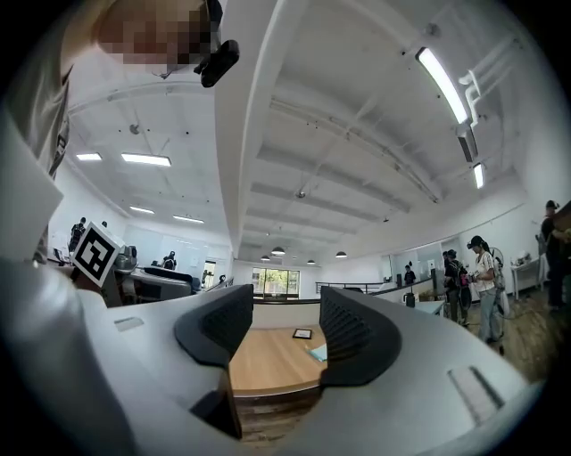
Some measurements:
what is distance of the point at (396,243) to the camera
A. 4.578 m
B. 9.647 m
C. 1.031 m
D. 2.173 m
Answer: A
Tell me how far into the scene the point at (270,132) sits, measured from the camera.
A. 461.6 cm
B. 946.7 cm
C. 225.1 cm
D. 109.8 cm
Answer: C
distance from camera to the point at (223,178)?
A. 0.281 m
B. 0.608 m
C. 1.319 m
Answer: C
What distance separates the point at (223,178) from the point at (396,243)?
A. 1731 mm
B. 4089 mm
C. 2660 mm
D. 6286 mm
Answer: D
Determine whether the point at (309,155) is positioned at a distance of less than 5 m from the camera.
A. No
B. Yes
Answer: B
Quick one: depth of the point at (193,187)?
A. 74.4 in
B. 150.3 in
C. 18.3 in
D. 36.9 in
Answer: B
